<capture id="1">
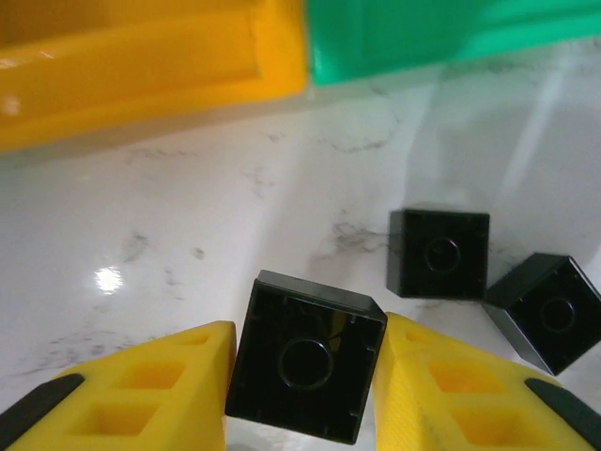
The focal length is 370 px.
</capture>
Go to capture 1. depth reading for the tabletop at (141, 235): 15.0cm
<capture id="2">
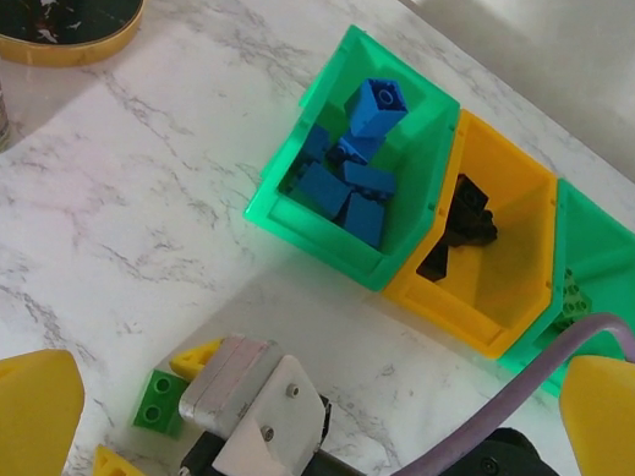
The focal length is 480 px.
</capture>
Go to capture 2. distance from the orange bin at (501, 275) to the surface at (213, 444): 33.3cm
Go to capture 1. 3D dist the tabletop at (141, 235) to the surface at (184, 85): 6.6cm
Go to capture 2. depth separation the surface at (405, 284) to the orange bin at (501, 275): 7.1cm
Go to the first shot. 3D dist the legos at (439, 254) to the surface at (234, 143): 9.1cm
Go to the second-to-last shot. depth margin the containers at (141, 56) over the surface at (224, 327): 2.3cm
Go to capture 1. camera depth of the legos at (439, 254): 13.2cm
